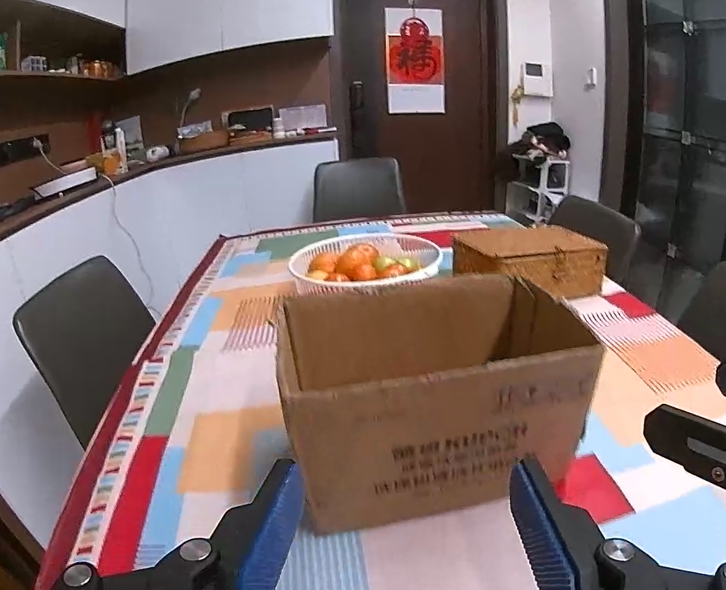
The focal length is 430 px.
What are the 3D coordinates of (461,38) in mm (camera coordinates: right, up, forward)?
(535, 1571, 2215)

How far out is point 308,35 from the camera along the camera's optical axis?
1.728 meters

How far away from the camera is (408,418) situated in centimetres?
26.7

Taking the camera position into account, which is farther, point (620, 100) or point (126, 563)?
point (620, 100)

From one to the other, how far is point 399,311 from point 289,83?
6.818 feet

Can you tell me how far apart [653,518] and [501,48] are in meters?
2.491

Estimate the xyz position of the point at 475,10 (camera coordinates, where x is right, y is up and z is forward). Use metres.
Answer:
(0.613, 1.763, 2.145)

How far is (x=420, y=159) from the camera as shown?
98.56 inches

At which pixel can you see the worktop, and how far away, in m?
(447, 572), 0.270 m

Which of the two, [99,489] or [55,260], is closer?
[99,489]

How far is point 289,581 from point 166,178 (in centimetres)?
205.6

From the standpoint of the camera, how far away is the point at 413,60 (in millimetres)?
2257

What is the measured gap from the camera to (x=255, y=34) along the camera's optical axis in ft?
5.573

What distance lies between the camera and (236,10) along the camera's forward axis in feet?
5.356

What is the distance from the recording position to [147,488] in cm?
36.6

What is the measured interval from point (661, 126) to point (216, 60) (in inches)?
85.23

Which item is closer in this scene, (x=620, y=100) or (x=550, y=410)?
(x=550, y=410)

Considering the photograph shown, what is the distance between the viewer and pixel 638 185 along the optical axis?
1714mm
